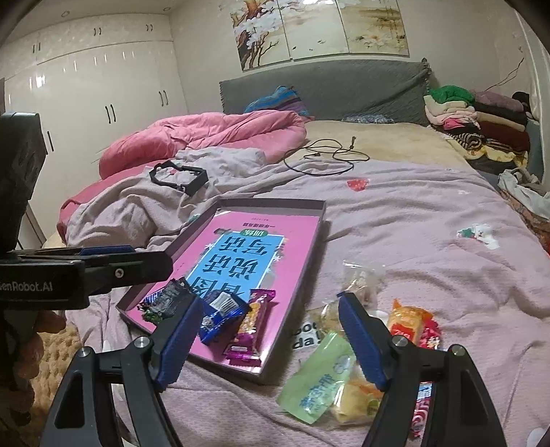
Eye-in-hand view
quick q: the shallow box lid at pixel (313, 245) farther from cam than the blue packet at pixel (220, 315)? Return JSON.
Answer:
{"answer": true}
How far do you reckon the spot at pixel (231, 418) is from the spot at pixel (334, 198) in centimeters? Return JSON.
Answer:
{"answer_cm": 39.4}
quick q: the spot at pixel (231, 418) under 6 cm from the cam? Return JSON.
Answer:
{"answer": false}
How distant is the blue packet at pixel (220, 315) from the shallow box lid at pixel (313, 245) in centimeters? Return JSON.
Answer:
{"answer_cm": 14.5}
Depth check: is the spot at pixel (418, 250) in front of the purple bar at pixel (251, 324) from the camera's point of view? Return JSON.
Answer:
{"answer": false}
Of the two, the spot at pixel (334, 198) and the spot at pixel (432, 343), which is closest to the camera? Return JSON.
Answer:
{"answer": "spot at pixel (432, 343)"}
